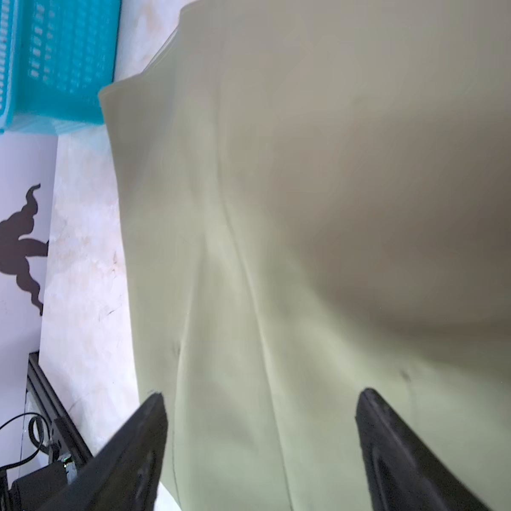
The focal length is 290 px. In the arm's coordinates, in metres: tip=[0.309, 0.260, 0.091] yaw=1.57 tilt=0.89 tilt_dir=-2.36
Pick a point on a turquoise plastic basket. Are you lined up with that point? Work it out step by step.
Turquoise plastic basket: pixel (49, 52)
Spot straight below the gripper: (362, 364)
Offset right in the image ≈ -0.297 m
Offset up in the image ≈ 0.272 m
Image right, in the arm's axes = (cos(yaw), sin(yaw)) = (cos(1.57), sin(1.57)) = (0.001, 1.000)
Image up, in the arm's axes = (-sin(yaw), cos(yaw)) = (-1.000, 0.001)
Move = offset right × image right + offset up × image up = -0.297 × (0.001, 1.000) + 0.272 × (-1.000, 0.001) = (-0.272, -0.297) m
Target = tip + move = (0.309, 0.260) + (-0.272, -0.297) = (0.037, -0.037) m
Length of the move = √((-0.272)² + (-0.297)²) = 0.403 m
Lined up (within 0.02 m)? 0.403 ≥ 0.02, so no
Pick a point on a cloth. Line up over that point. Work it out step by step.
Cloth: pixel (398, 183)
Spot straight below the gripper: (362, 364)
Offset right in the image ≈ 0.024 m
Offset up in the image ≈ 0.087 m
Image right, in the arm's axes = (cos(yaw), sin(yaw)) = (cos(1.57), sin(1.57)) = (0.001, 1.000)
Image up, in the arm's axes = (-sin(yaw), cos(yaw)) = (-1.000, 0.001)
Move = offset right × image right + offset up × image up = 0.024 × (0.001, 1.000) + 0.087 × (-1.000, 0.001) = (-0.087, 0.024) m
Target = tip + move = (0.309, 0.260) + (-0.087, 0.024) = (0.222, 0.284) m
Length of the move = √((-0.087)² + 0.024²) = 0.090 m
Already lined up (within 0.02 m)? 0.090 ≥ 0.02, so no
